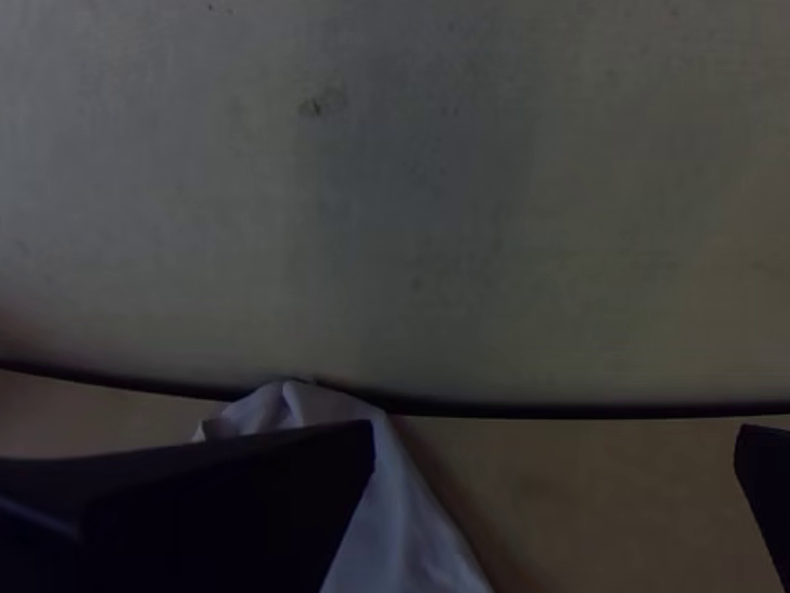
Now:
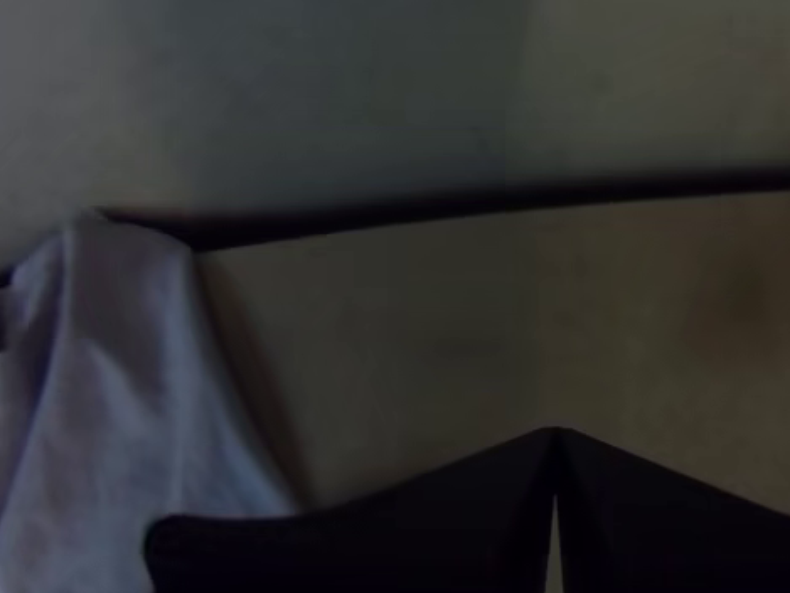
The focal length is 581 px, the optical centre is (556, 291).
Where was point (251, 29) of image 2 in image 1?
[457, 319]
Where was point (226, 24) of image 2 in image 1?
[446, 314]
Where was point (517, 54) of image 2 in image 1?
[580, 348]
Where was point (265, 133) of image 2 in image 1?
[442, 362]
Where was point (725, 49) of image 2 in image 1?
[678, 350]
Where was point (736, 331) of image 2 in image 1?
[676, 488]
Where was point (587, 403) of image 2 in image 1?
[596, 517]
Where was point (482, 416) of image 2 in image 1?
[543, 519]
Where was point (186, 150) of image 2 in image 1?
[391, 360]
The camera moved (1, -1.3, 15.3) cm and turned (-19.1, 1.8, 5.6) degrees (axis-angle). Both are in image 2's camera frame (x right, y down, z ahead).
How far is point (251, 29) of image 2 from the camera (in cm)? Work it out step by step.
Same point in image 1: (457, 319)
Lens distortion: too large to triangulate
Depth by eye ≈ 10.6 cm
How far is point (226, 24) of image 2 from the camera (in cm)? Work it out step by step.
Same point in image 1: (446, 314)
Lens distortion: too large to triangulate
Depth by eye ≈ 10.2 cm
